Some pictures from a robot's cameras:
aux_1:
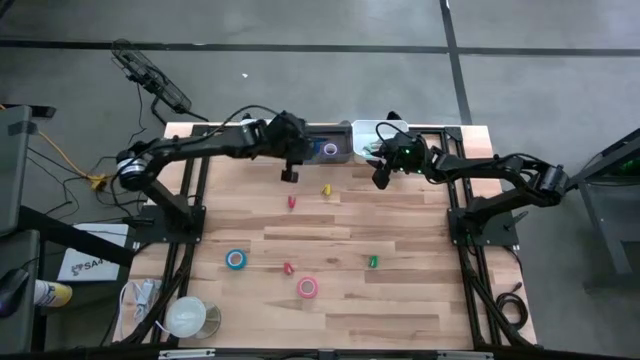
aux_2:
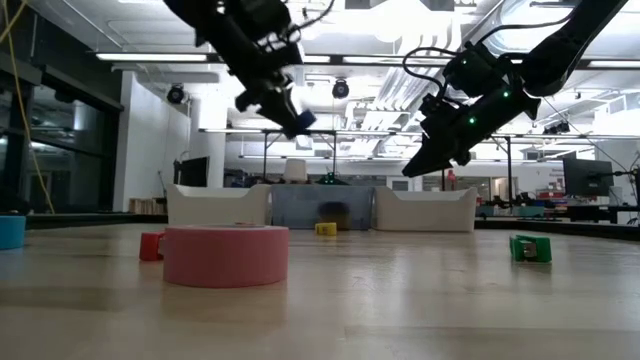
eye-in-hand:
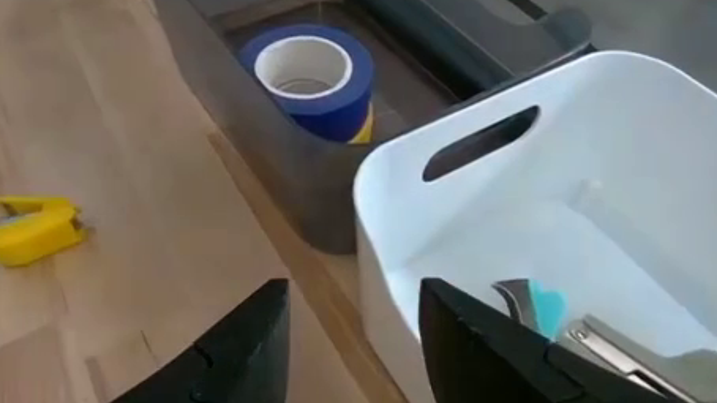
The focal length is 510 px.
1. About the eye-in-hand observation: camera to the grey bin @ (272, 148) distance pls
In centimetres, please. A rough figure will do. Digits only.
21
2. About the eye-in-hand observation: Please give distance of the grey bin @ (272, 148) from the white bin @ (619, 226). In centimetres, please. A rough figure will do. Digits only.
16
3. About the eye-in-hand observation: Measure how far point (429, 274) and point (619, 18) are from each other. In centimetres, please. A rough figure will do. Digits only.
214
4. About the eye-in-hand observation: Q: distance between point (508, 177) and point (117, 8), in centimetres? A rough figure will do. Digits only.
28
